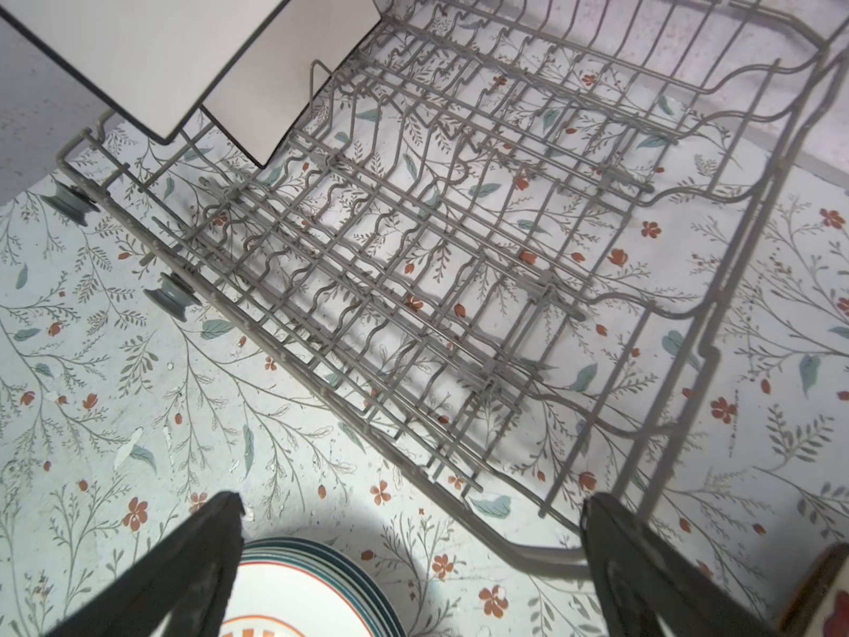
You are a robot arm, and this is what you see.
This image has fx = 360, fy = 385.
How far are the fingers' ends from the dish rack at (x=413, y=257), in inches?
9.4in
